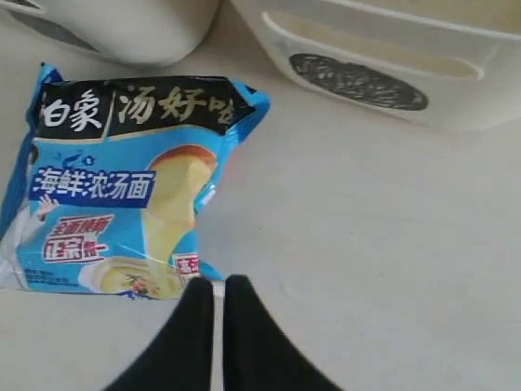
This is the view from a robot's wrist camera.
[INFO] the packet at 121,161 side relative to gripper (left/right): Left
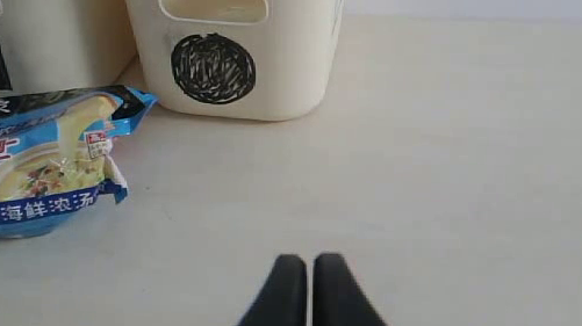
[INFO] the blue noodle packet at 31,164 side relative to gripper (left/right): Left
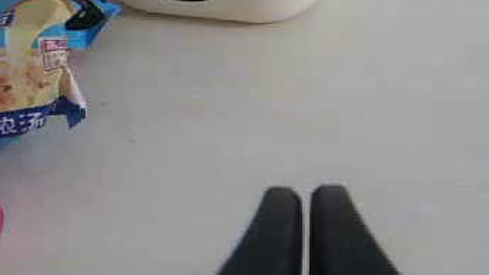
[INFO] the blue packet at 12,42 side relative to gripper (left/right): Left
